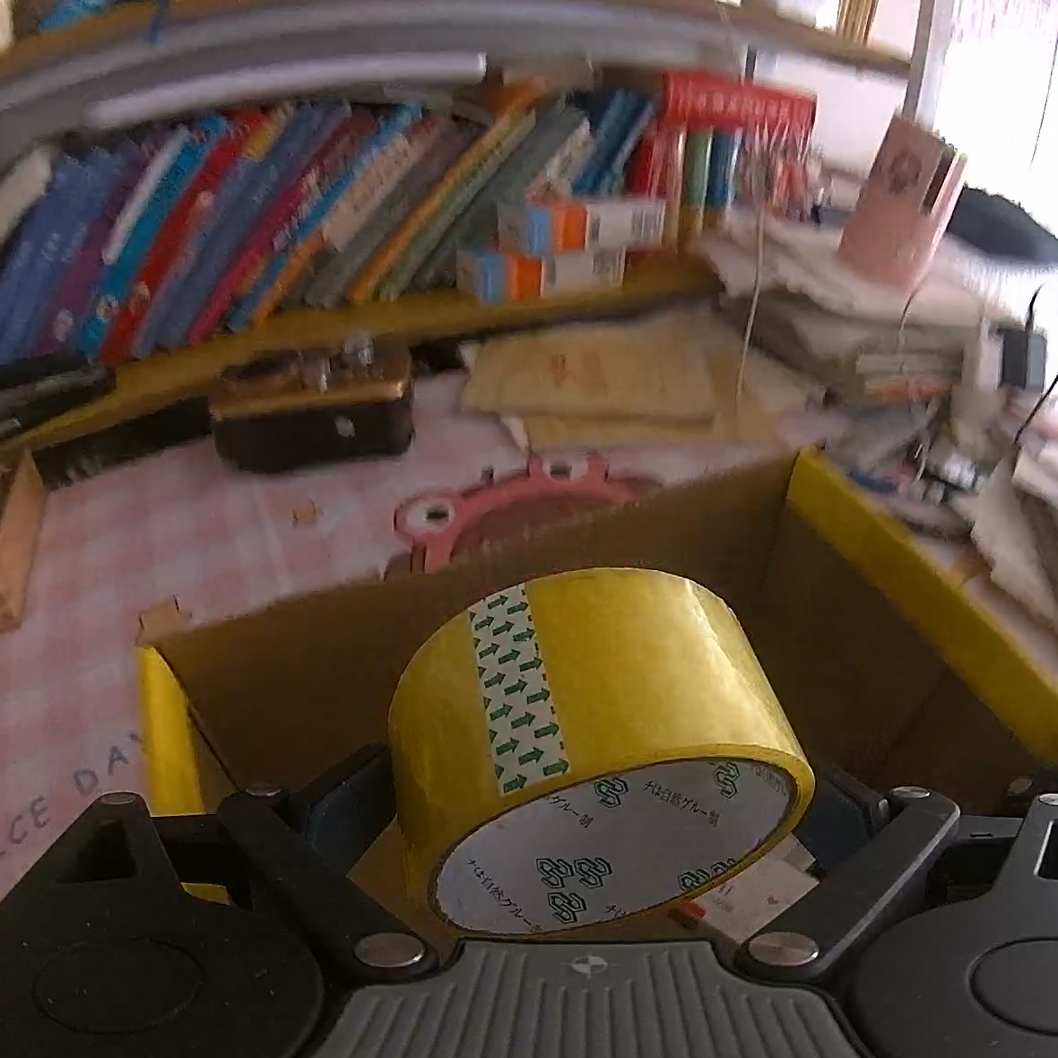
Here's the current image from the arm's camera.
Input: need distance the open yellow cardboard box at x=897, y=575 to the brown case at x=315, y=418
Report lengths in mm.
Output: 331mm
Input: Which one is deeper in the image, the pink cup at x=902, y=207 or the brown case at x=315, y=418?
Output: the pink cup
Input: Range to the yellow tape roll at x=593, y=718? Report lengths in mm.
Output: 98mm
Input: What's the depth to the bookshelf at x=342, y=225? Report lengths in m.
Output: 0.452m
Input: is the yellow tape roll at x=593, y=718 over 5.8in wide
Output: no
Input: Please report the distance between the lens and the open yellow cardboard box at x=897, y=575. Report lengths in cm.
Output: 21.0cm
